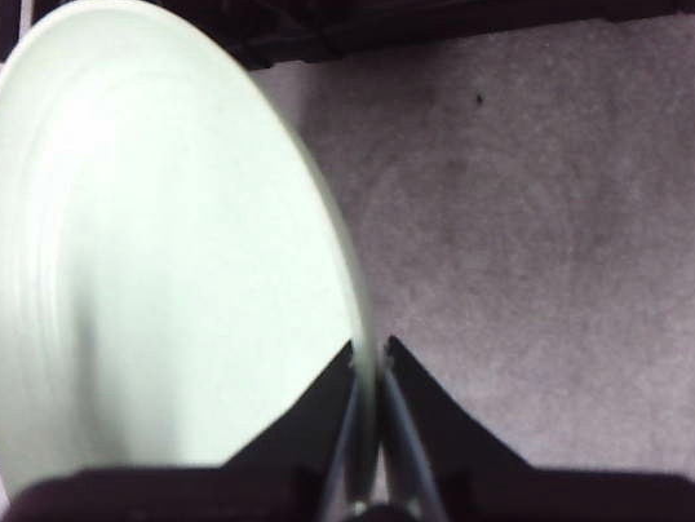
Prompt: Is the camera closer to the point at 368,71 than to the point at 605,277?
Response: No.

Prompt: Is the camera closer to the plate near 145,246 than to the point at 421,228?
Response: Yes.

Prompt: Is the camera closer to the point at 172,261 than to the point at 600,262?
Response: Yes.

Prompt: Please determine how far apart the point at 368,71 and the plate near 145,246 are. Give it in mm.
Response: About 153 mm.

Prompt: What's the spatial distance between the point at 172,261 and the point at 605,277 (mm)?
Response: About 162 mm.

Prompt: Work out how far the point at 671,286 is from the camera's viewpoint. Give it in mm.
Response: About 212 mm.

Prompt: Give me the range from the camera to the point at 690,30. Give it in mm.
Response: About 208 mm.

Prompt: What's the length of the vector from the point at 690,30 to the point at 671,286 (mm)?
Response: About 95 mm.

